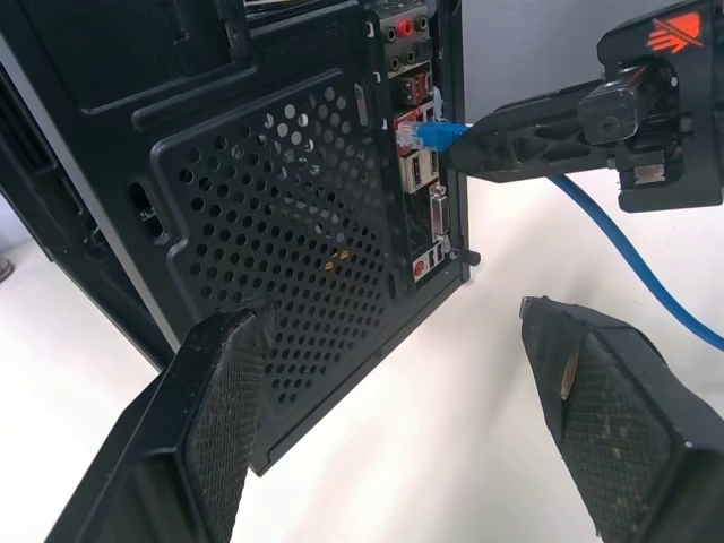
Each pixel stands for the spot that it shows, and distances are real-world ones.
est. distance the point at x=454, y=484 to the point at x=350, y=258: 11.7 centimeters
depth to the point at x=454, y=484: 20.7 centimeters
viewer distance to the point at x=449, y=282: 30.8 centimeters
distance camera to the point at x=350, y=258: 22.1 centimeters
